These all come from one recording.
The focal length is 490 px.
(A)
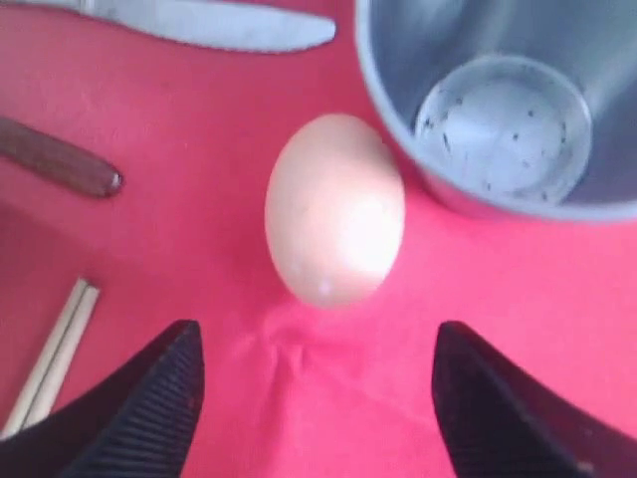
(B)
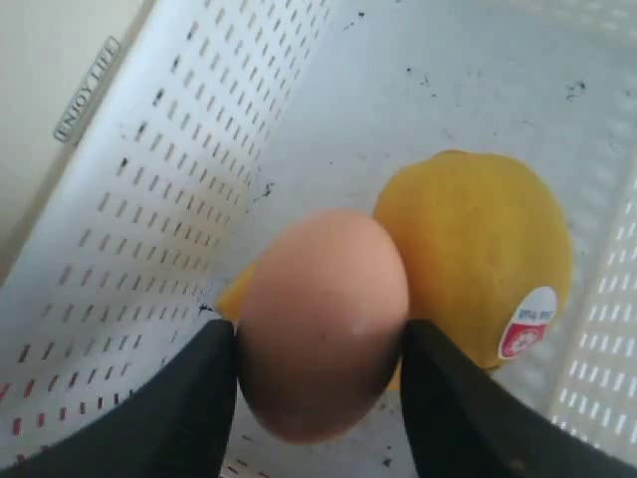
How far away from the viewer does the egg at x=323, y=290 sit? About 10 centimetres
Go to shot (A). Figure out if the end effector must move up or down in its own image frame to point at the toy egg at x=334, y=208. Up
